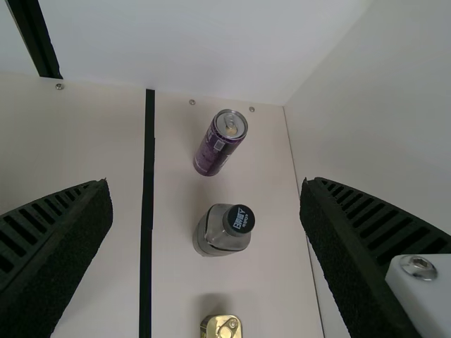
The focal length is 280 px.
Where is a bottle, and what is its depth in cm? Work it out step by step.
Position in the image: (223, 230)
Edge pixels: (224, 203), (224, 255)
Size in the image = 255 - 203 = 52 px
Real size: about 7.5 cm
Distance = focal length * real size / size in the image = 280 * 7.5 / 52 = 40.4 cm
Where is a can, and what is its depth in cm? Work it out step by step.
Position in the image: (227, 129)
Edge pixels: (205, 135), (233, 150)
Size in the image = sqrt((233 - 205)^2 + (150 - 135)^2) = 32 px
Real size: about 5.1 cm
Distance = focal length * real size / size in the image = 280 * 5.1 / 32 = 44.6 cm
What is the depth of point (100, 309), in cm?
40.7
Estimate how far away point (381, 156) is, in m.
0.410
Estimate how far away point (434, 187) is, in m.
0.337
